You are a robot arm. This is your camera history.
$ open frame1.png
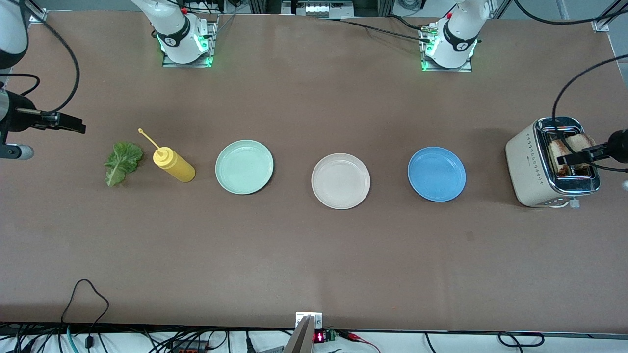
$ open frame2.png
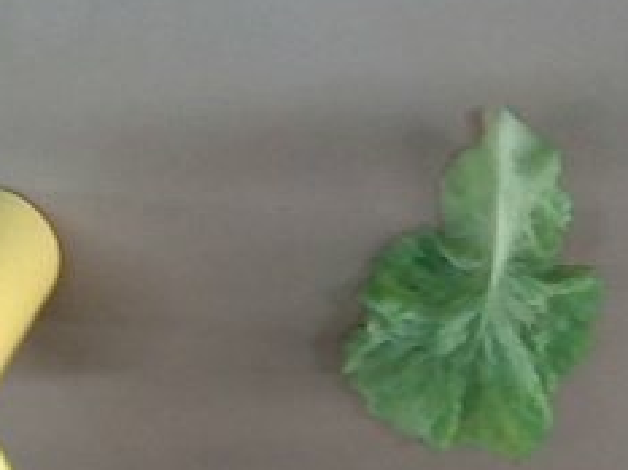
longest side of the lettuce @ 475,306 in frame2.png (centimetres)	15.7
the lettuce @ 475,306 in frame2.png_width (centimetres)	10.9
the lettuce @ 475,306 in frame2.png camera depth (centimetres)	49.7
